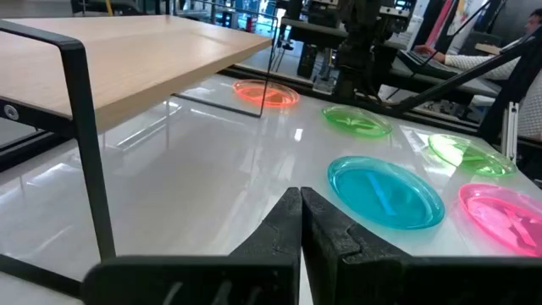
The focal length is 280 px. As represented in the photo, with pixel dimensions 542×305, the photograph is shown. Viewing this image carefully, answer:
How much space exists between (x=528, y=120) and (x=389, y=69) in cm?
59.3

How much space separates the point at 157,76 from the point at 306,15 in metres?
0.996

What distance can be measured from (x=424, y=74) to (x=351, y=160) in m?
0.729

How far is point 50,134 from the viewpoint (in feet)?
1.197

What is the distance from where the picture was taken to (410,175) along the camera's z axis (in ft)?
1.398

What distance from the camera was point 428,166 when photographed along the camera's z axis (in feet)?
1.619

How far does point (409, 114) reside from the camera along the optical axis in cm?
71.0

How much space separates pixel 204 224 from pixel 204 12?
5.331 m

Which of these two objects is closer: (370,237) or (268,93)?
(370,237)

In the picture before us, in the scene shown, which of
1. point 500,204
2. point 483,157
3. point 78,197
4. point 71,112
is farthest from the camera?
point 483,157

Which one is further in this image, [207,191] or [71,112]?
[207,191]

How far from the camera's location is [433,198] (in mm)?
380

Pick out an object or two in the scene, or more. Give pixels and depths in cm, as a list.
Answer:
- cyan plate (385,190): 39.5 cm

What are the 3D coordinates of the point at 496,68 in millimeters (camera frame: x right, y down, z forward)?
(520, -203, 631)

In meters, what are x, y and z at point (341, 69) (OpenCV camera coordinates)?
(0.174, -0.219, 0.693)

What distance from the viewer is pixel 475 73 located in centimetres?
63.3

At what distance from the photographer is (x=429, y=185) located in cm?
43.7

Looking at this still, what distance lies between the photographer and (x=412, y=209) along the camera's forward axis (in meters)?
0.363
